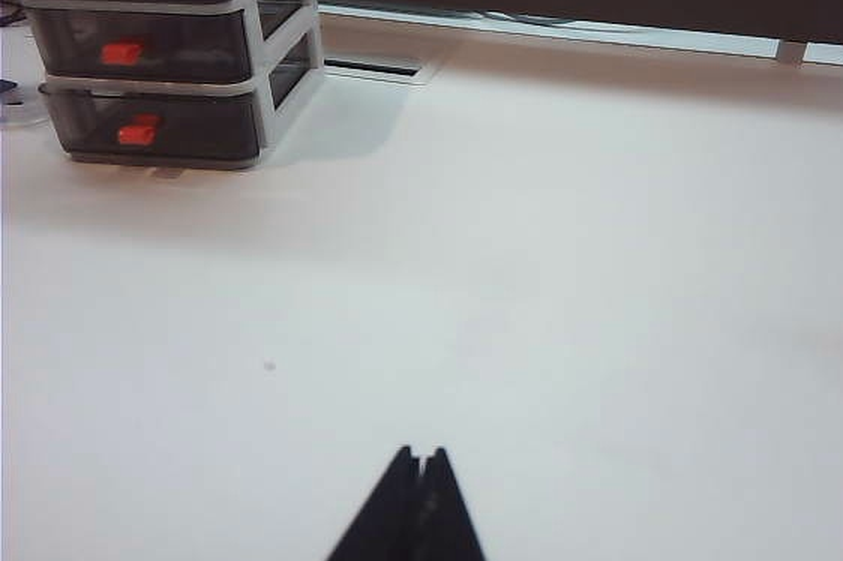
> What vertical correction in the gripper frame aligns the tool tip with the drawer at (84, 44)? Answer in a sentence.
The gripper's vertical error to the drawer at (84, 44), expressed in its own frame, is 47 mm down.
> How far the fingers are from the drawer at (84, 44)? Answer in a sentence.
Measured from the fingertips, the drawer at (84, 44) is 412 mm away.
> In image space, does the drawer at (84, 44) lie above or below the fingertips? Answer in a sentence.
The drawer at (84, 44) appears above the fingertips in the photo.
